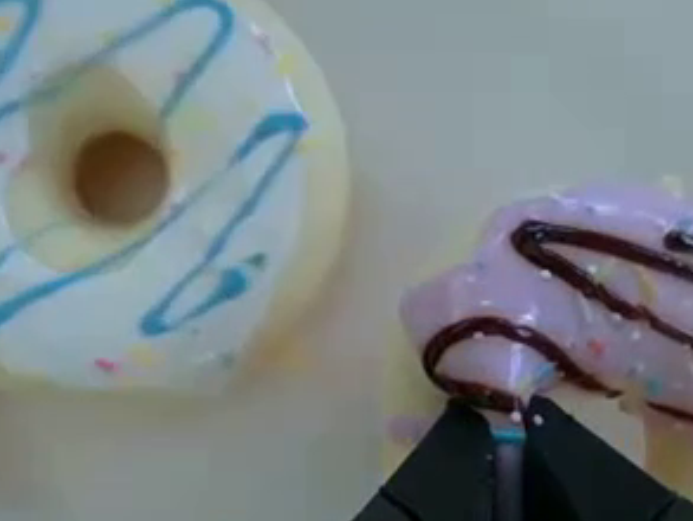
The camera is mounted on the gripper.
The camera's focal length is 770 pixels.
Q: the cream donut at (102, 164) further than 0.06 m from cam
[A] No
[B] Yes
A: B
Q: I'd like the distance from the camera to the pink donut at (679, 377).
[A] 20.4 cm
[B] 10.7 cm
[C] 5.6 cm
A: B
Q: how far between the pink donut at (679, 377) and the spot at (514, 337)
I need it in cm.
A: 2.6 cm
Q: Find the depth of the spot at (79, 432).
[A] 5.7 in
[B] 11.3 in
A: A
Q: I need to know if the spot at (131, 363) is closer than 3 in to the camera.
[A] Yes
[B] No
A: B
